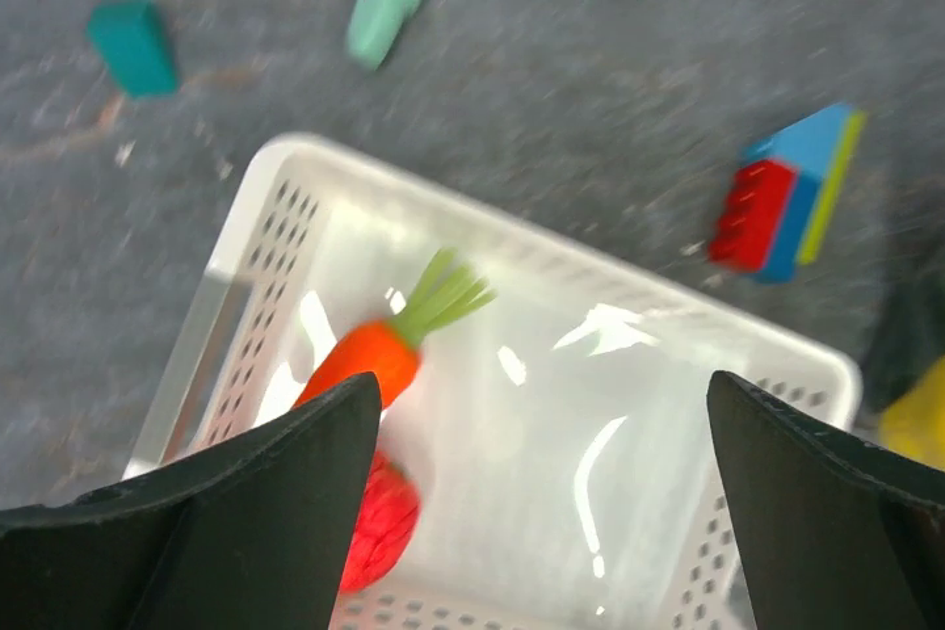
Scanning the gripper left-to-right across the camera view, does it line up with the red toy fruit at (389, 505) after or before crossing where it is now? before
If the carrot were moved to the opposite side of the gripper, would it then be to the left of the gripper from the camera's view? no
Viewing the camera frame correctly, on which side of the gripper is the carrot, left or right? left
